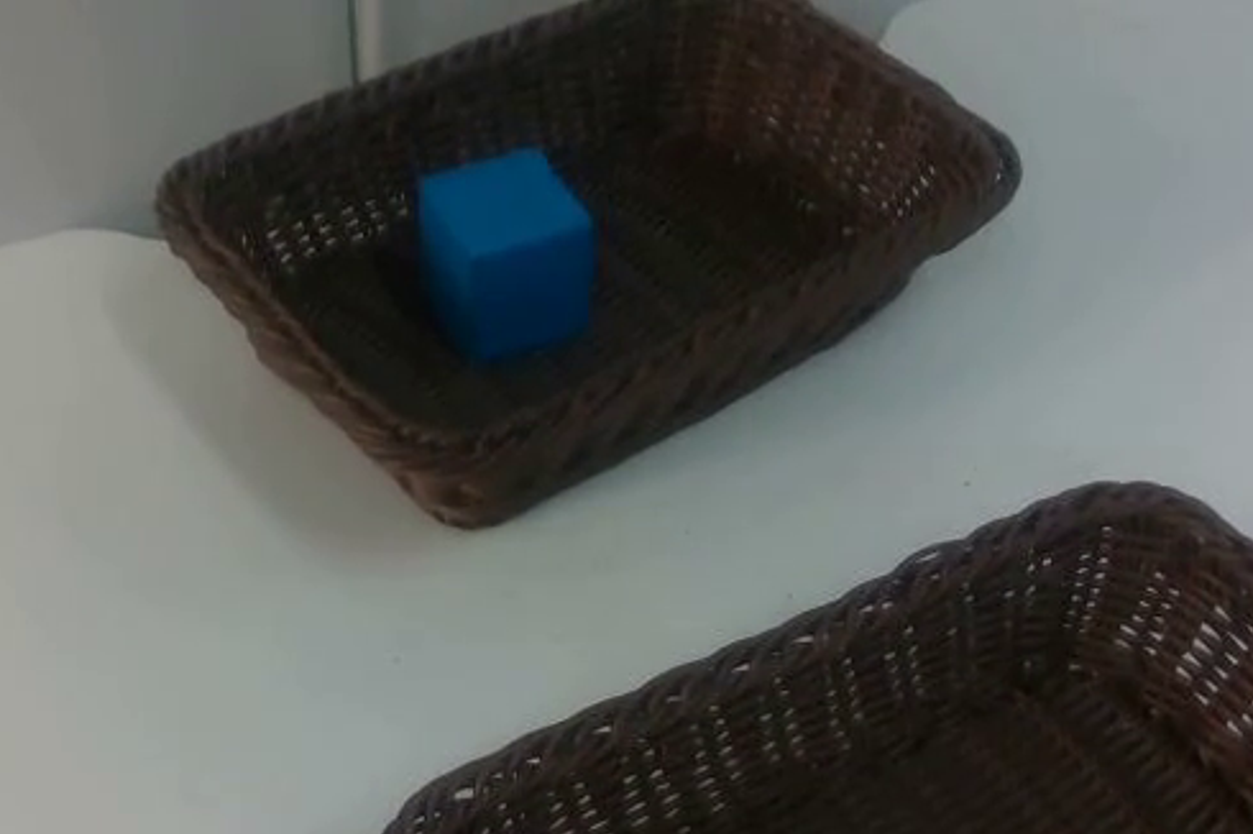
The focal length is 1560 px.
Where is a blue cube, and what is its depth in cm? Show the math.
Position in the image: (510, 249)
Endpoints: (484, 163), (534, 348)
Size in the image = √((534 - 484)² + (348 - 163)²) = 192 px
Actual size ≈ 7.0 cm
Depth = focal length × actual size / size in the image = 1560 × 7.0 / 192 = 56.9 cm
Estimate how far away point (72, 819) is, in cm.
49.1
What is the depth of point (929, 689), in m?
0.500
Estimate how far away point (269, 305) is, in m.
0.533
